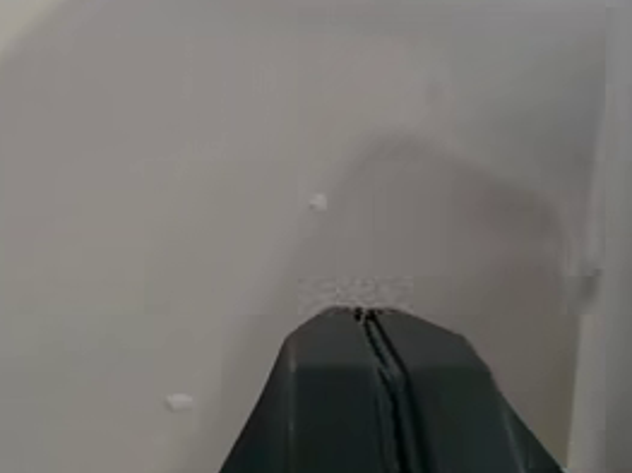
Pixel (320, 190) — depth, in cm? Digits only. 25
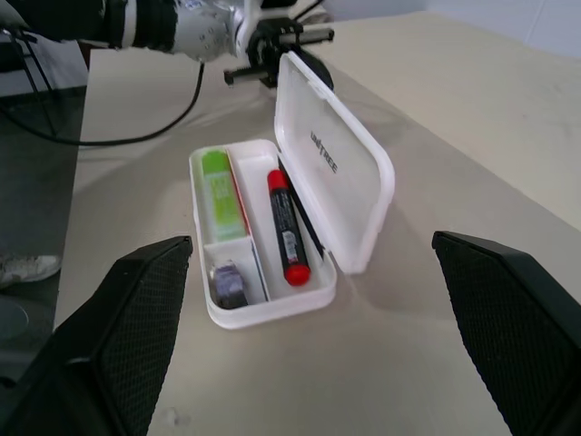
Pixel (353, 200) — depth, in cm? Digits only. 22
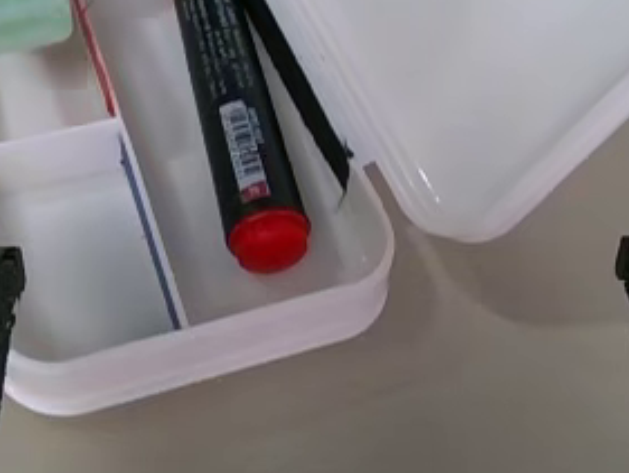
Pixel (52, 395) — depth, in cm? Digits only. 16
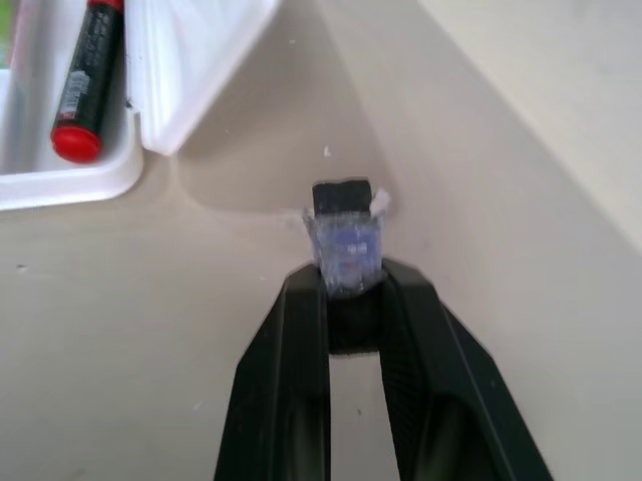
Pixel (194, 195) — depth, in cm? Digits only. 16
